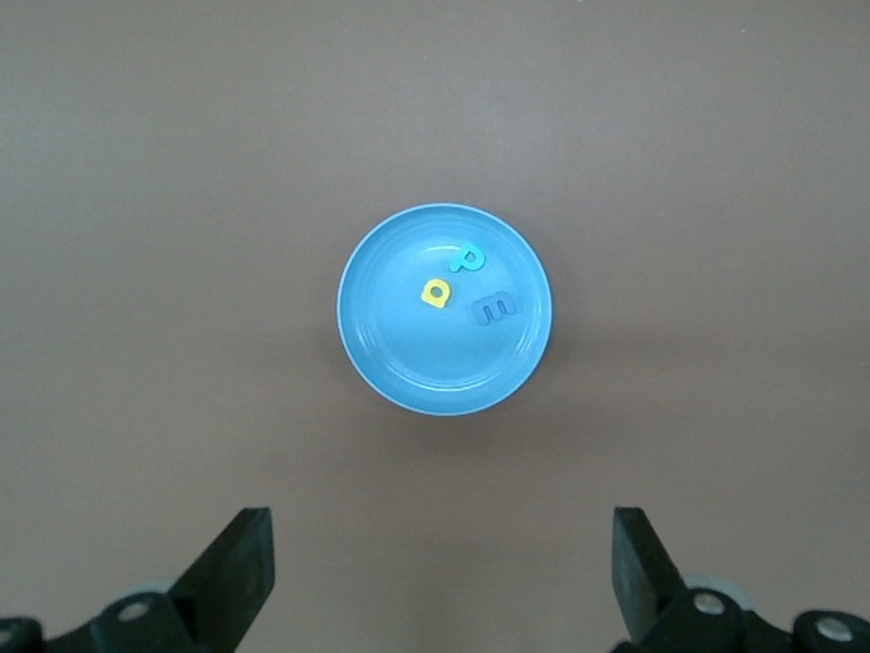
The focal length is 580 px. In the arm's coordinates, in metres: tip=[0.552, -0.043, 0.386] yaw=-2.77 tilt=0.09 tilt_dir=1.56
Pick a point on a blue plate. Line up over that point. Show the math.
Blue plate: at (444, 303)
Going straight down, the gripper lands at: (484, 296)
Gap right in the picture ≈ -0.039 m
Gap up in the picture ≈ -0.005 m
Picture right, in the arm's axes = (cos(yaw), sin(yaw)) = (cos(-2.77), sin(-2.77)) = (-0.932, -0.363)
Picture up, in the arm's axes = (-sin(yaw), cos(yaw)) = (0.363, -0.932)
Move = gap right × picture right + gap up × picture up = -0.039 × (-0.932, -0.363) + (-0.005) × (0.363, -0.932) = (0.035, 0.019) m
Target = tip + move = (0.552, -0.043) + (0.035, 0.019) = (0.587, -0.024) m
Length of the move = √(0.035² + 0.019²) = 0.040 m
Lined up before the move (within 0.02 m)? 0.040 ≥ 0.02, so no
